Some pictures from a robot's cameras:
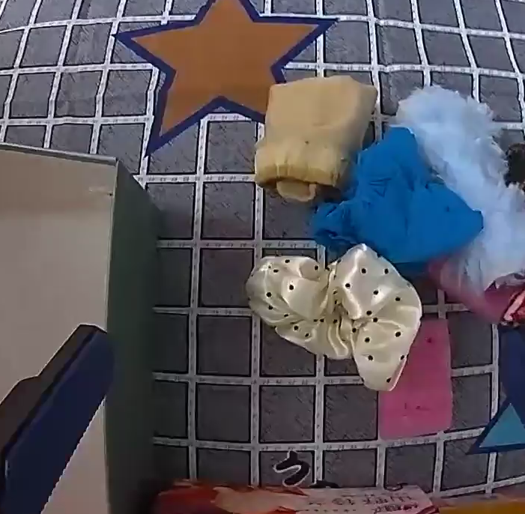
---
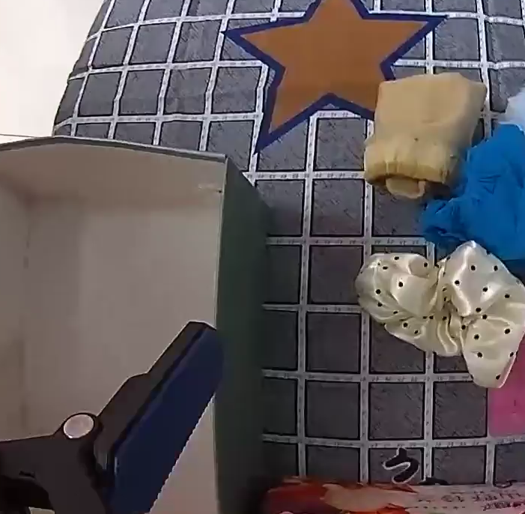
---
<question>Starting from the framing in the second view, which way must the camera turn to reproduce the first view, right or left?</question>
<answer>Right</answer>
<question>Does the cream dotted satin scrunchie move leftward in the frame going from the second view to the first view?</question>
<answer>Yes</answer>
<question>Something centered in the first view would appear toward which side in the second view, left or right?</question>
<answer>Right</answer>
